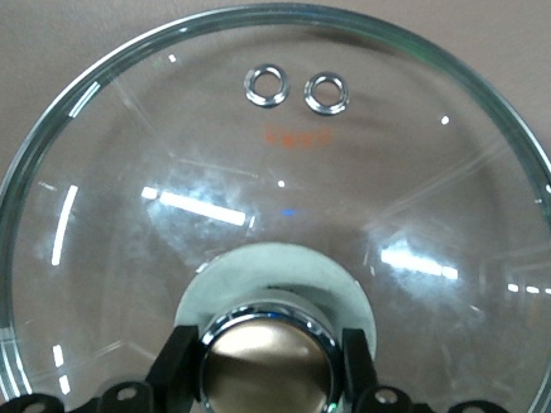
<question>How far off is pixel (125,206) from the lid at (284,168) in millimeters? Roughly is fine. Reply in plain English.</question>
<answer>Around 72mm.</answer>
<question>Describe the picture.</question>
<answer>A close-up from above shows a clear glass lid with a round metallic knob, two small metal rings near the top, bright light reflections, and black gripper parts at the bottom edge.</answer>
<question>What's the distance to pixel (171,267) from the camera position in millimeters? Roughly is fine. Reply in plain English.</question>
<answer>224mm or so.</answer>
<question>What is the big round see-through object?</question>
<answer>It is a glass lid, like one for a cooking pot.</answer>
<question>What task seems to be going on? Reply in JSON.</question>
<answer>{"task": "gripping or handling a glass lid by its knob"}</answer>
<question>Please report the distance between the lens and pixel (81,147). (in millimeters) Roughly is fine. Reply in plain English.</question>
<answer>It's roughly 211mm from the lens.</answer>
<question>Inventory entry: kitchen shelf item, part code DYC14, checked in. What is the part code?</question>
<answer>DYC14</answer>
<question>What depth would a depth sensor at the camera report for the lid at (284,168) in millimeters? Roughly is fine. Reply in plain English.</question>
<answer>I'd say 218mm.</answer>
